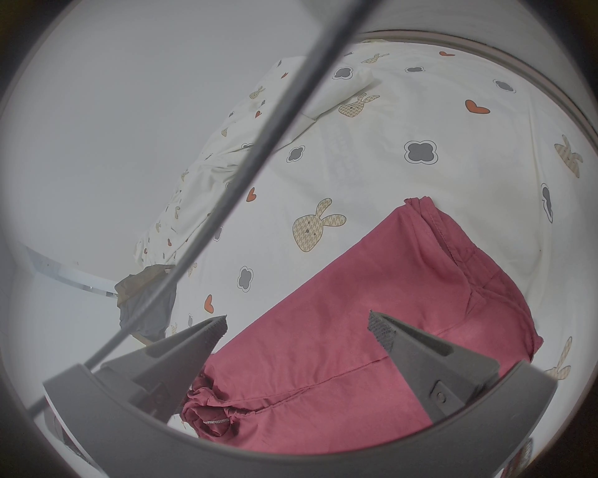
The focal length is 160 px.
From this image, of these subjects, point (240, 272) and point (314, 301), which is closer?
point (314, 301)

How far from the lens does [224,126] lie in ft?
1.891

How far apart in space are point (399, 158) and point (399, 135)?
0.155 feet

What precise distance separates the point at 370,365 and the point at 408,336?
10.0cm

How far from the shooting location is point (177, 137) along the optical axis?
0.660m

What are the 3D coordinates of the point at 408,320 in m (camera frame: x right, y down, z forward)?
(0.094, 0.069, 0.112)

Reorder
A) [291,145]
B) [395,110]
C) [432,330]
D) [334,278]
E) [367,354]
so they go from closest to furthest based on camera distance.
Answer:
1. [432,330]
2. [367,354]
3. [334,278]
4. [395,110]
5. [291,145]

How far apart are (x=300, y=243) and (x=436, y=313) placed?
0.587 feet

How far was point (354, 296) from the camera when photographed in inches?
5.84

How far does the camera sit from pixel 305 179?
26.9 cm

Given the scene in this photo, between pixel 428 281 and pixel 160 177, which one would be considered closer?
pixel 428 281

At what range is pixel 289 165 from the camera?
30.8 centimetres

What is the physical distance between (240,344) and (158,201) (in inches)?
47.19

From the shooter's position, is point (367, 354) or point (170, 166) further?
point (170, 166)

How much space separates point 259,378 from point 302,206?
0.846 ft

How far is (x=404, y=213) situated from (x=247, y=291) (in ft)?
0.852

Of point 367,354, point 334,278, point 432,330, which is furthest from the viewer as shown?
point 334,278

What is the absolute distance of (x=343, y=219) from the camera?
0.662ft

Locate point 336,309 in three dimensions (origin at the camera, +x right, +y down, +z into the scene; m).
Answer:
(0.039, 0.071, 0.154)

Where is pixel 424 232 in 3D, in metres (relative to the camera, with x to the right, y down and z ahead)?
(0.107, -0.006, 0.115)

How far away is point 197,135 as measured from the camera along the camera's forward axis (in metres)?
0.704

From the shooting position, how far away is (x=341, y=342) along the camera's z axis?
13.9 cm

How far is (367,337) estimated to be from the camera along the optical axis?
0.127 meters
